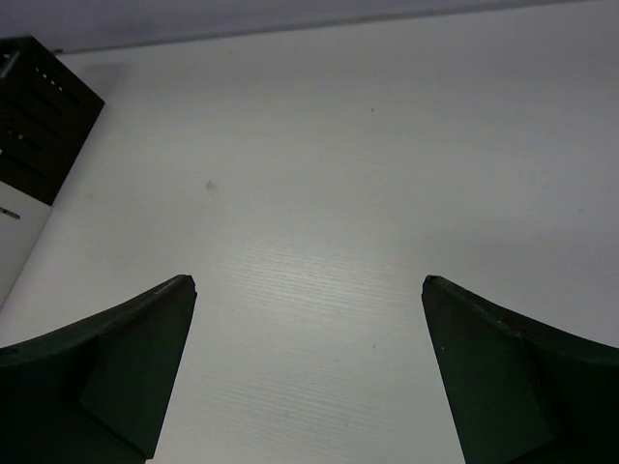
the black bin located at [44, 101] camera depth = 51.8 cm
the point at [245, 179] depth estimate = 45.5 cm
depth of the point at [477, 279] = 33.0 cm
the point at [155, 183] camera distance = 49.9 cm
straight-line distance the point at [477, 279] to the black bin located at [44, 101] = 58.6 cm
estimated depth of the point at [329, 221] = 39.7 cm
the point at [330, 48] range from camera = 50.1 cm
